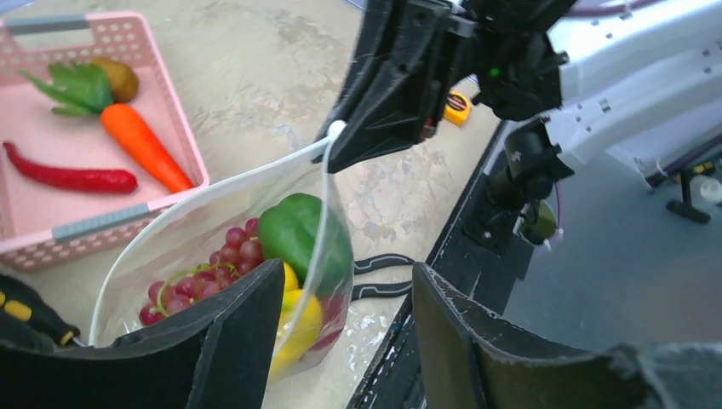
Q: Work out how far the gripper fingertips are from the orange carrot at pixel <126, 127>.
(1) 25.6 centimeters (2) 71.9 centimeters (3) 15.3 centimeters (4) 42.9 centimeters
A: 4
